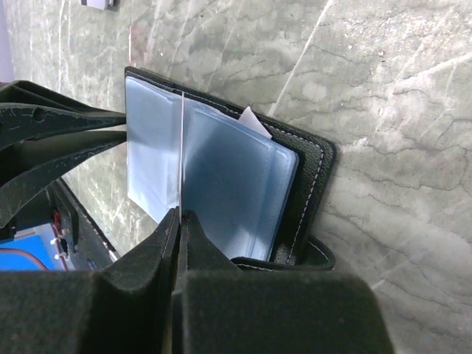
1. left/right distance from the fingertips to the card holder at [293, 251]
46 millimeters right, approximately.
2. Guess how far the card holder at [293, 251] is from the lens.
The camera is 131 millimeters from the card holder at [293, 251].
